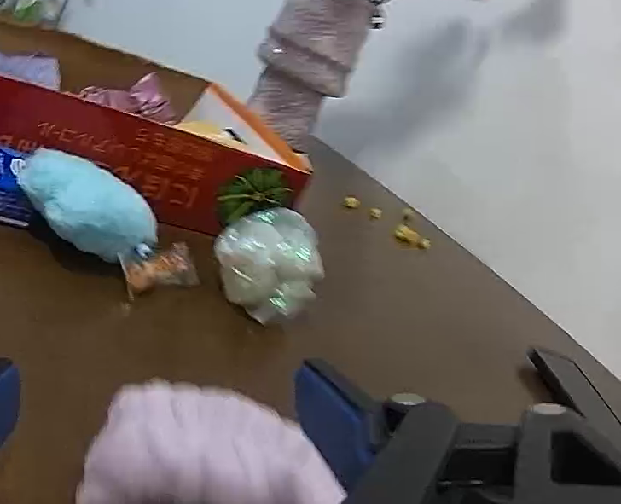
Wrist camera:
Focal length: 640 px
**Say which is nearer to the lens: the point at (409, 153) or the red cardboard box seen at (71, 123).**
the red cardboard box seen at (71, 123)

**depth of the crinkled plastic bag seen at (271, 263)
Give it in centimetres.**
roughly 36.8 centimetres

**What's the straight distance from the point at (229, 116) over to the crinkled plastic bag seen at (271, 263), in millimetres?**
roughly 262 millimetres

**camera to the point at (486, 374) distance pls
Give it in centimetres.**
roughly 49.9 centimetres

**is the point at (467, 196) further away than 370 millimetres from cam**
yes

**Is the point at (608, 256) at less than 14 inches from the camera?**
no

